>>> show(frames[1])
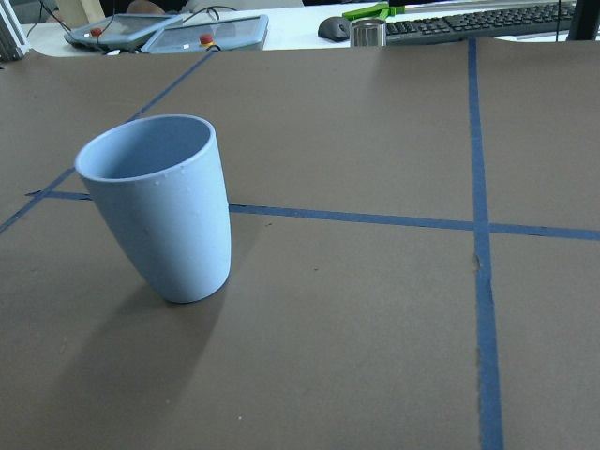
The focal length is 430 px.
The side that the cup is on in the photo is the left.
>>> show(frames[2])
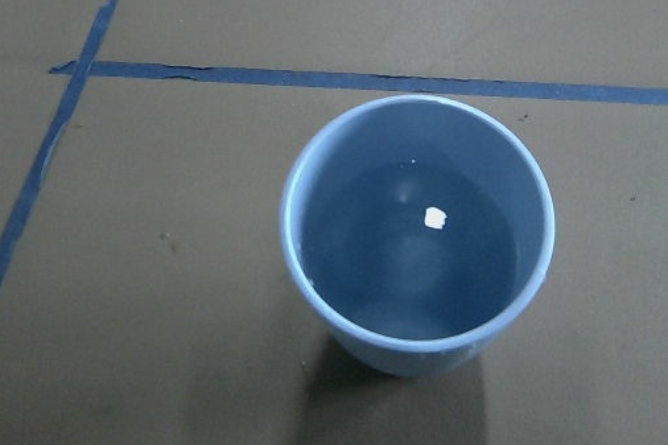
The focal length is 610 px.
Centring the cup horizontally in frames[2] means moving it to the left.
